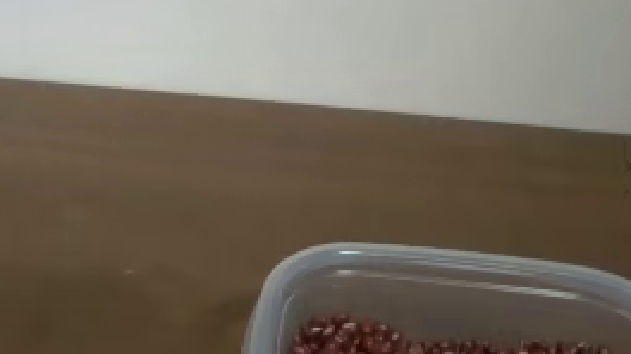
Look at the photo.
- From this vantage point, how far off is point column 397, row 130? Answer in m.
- Roughly 0.600m
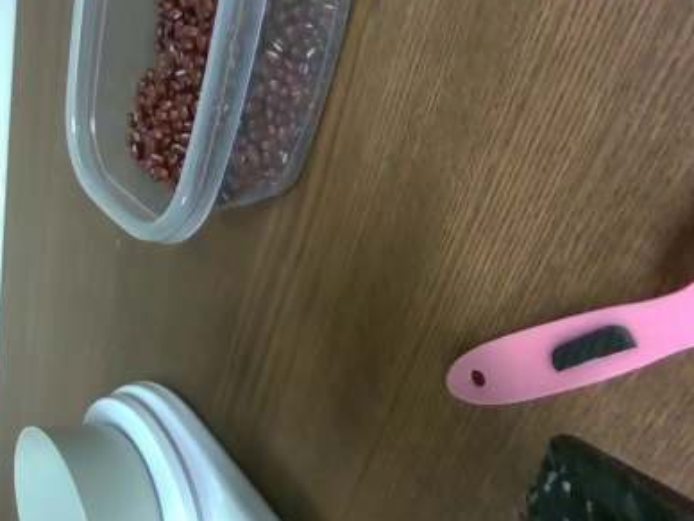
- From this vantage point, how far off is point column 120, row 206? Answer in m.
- Roughly 0.241m
